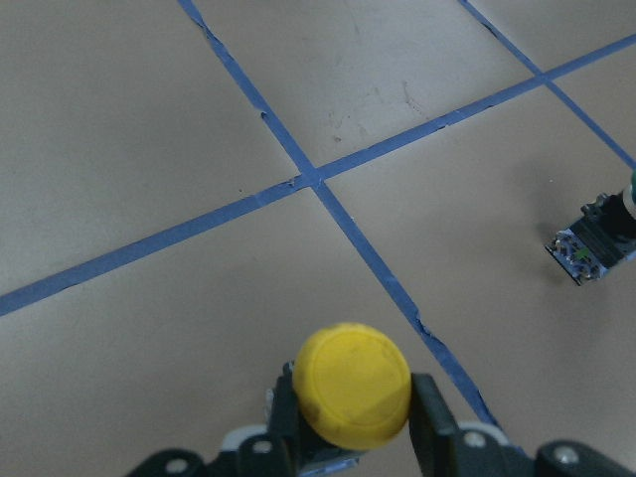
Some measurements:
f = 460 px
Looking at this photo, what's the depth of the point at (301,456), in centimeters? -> 14.7 cm
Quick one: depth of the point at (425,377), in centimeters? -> 15.4 cm
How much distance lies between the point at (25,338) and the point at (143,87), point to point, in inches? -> 6.7 in
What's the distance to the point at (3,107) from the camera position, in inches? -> 10.6 in
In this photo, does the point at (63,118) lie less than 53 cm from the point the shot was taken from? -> yep
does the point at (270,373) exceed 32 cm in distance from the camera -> nope
